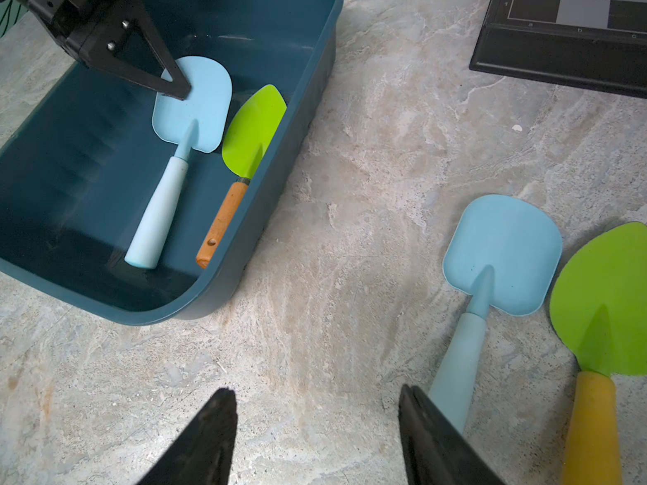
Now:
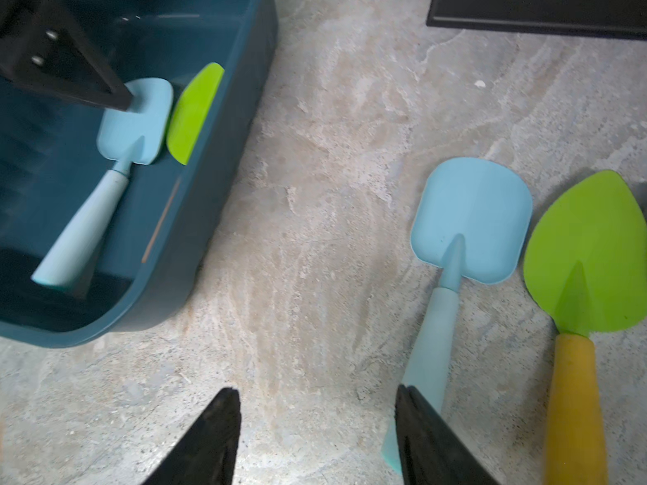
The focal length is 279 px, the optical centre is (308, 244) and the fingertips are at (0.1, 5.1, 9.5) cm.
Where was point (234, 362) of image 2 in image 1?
[268, 358]
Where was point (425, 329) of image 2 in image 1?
[451, 351]
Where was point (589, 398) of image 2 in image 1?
[607, 435]
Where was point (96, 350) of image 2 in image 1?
[142, 332]
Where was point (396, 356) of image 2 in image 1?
[422, 372]
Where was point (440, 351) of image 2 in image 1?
[464, 373]
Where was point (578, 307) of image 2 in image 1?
[601, 348]
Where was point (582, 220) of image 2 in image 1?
[609, 266]
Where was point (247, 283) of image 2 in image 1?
[285, 287]
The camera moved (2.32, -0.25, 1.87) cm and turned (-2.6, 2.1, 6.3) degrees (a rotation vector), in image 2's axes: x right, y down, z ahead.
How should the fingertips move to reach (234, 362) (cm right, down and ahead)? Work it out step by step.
Same point in image 1: (268, 358)
Lens distortion: small
Without the rotation = (268, 358) rotated by (2.6, -2.1, -6.3) degrees = (270, 348)
Disparity in x = 270 − 234 = 36 px
Pixels from centre = 270 − 308 = -38 px
Depth = (focal length × move right − pixels from centre × move ahead) ÷ disparity = (279 × 2.32 − (-38) × 1.87) ÷ 36 = (647.28 − (-71.06)) ÷ 36 = 718.34 ÷ 36 = 20.0 cm
Right of the camera ≈ -5.3 cm
Down from the camera ≈ 7.8 cm
From the fingertips = (right, down, depth) − fingertips = (-5.3, 7.8, 20.0) − (0.1, 5.1, 9.5) = (-5.4, 2.7, 10.5) cm
Is that point where the fingertips would close? no
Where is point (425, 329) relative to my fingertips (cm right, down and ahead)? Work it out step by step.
Same point in image 1: (451, 351)
Lens distortion: small
Without the rotation = (451, 351) rotated by (2.6, -2.1, -6.3) degrees = (446, 320)
Disparity in x = 446 − 425 = 21 px
Pixels from centre = 446 − 308 = 138 px
Depth = (focal length × move right − pixels from centre × move ahead) ÷ disparity = (279 × 2.32 − 138 × 1.87) ÷ 21 = (647.28 − 258.06) ÷ 21 = 389.22 ÷ 21 = 18.5 cm
Right of the camera ≈ 7.7 cm
Down from the camera ≈ 5.2 cm
From the fingertips = (right, down, depth) − fingertips = (7.7, 5.2, 18.5) − (0.1, 5.1, 9.5) = (7.6, 0.1, 9.0) cm
Is that point where the fingertips would close? no
